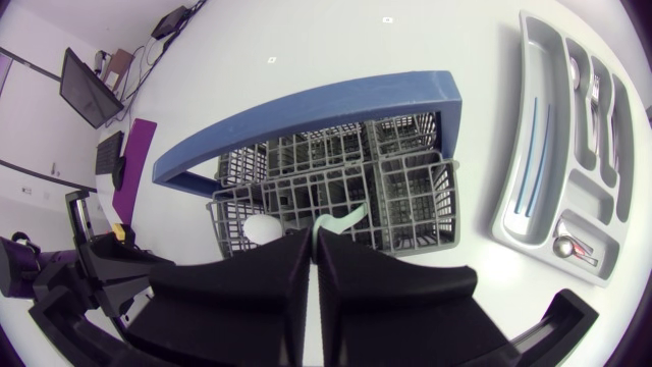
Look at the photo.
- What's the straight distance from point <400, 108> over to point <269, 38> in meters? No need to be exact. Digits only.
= 0.47
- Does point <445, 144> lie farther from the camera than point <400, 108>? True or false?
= True.
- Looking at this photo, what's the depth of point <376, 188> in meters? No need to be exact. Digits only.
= 0.16
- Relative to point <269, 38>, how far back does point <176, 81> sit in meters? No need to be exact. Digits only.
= 0.13
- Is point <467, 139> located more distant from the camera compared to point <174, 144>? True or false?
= False.
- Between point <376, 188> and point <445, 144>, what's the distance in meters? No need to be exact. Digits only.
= 0.06
